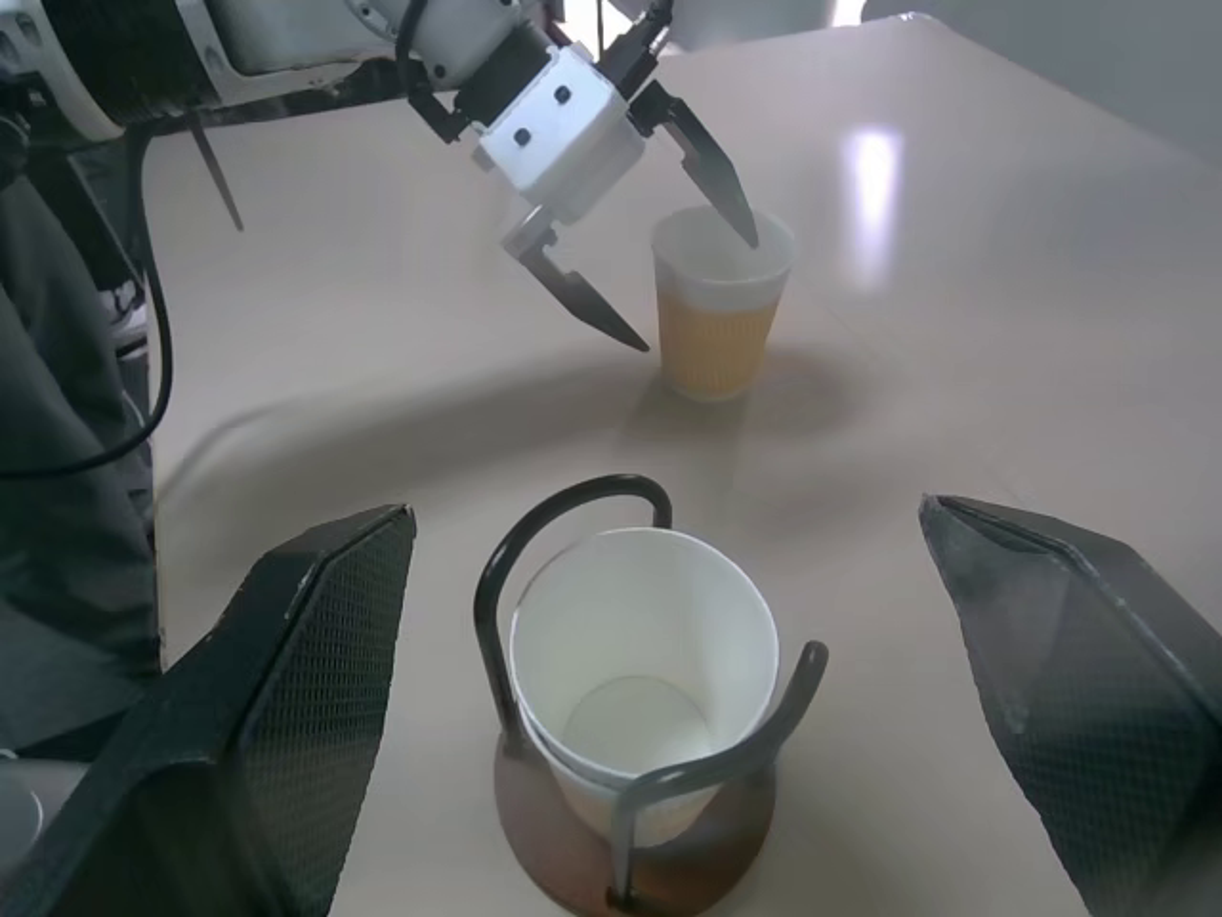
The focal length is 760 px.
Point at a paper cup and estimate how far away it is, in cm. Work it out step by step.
Location: (718, 285)
Opposite edges: (659, 303), (778, 303)
Size in pixels = 778 - 659 = 119 px
Physical size ~ 5.8 cm
Distance from the camera = focal length * physical size / size in pixels = 760 * 5.8 / 119 = 37.0 cm
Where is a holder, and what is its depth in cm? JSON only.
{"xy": [592, 877], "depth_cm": 25.9}
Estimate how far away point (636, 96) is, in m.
0.305
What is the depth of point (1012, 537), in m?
0.080
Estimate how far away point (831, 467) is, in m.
0.389
